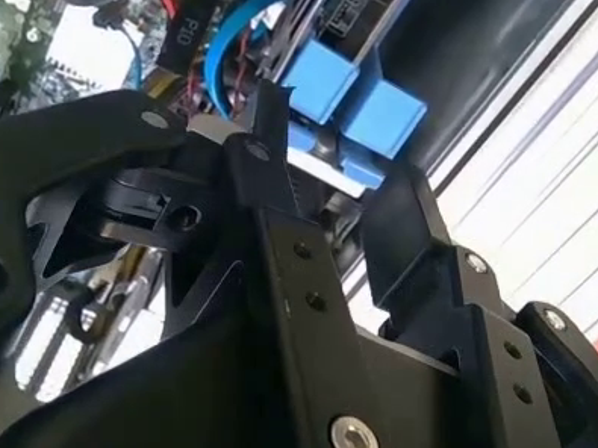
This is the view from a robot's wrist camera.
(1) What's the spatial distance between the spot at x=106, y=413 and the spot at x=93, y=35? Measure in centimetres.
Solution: The distance is about 31.7 cm.
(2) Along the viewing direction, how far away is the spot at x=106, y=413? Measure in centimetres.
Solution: That's 6.5 cm.
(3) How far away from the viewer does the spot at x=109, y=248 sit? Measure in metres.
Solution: The spot at x=109, y=248 sits about 0.115 m away.
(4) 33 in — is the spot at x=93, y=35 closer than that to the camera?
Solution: Yes
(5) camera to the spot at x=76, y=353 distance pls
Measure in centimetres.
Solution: Around 42.1 cm.
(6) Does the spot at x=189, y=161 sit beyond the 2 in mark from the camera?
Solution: Yes
